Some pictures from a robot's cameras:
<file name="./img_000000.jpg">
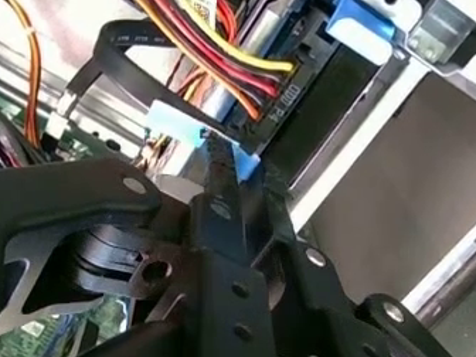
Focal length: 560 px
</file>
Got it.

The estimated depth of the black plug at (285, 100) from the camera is 147 mm.
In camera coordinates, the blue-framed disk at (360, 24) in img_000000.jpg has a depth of 141 mm.
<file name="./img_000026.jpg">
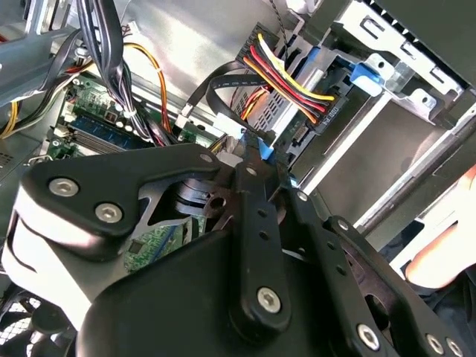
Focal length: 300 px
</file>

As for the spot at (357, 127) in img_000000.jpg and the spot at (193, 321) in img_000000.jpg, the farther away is the spot at (357, 127) in img_000000.jpg.
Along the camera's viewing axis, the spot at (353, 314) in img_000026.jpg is 68 mm out.
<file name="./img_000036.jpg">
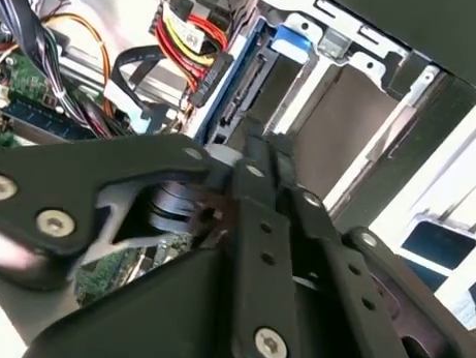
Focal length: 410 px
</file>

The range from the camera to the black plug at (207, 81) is 164 mm.
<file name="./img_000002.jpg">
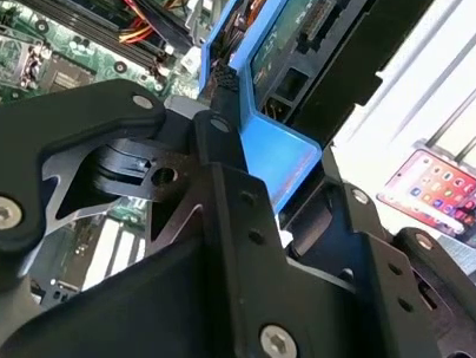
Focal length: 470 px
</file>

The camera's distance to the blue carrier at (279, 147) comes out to 128 mm.
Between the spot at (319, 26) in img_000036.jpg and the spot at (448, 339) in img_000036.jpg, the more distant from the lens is the spot at (319, 26) in img_000036.jpg.
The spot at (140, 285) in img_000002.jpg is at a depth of 69 mm.
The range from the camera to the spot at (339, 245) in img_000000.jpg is 277 mm.
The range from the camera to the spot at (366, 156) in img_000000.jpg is 306 mm.
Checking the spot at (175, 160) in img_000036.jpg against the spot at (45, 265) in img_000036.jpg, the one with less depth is the spot at (45, 265) in img_000036.jpg.
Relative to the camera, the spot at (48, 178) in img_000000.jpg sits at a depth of 98 mm.
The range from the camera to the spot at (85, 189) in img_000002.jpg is 105 mm.
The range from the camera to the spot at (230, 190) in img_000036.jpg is 112 mm.
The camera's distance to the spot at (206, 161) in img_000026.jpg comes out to 112 mm.
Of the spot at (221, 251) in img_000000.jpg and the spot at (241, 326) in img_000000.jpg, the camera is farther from the spot at (221, 251) in img_000000.jpg.
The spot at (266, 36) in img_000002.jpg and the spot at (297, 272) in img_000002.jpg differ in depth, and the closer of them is the spot at (297, 272) in img_000002.jpg.
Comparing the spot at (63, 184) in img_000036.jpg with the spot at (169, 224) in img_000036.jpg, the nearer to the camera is the spot at (63, 184) in img_000036.jpg.
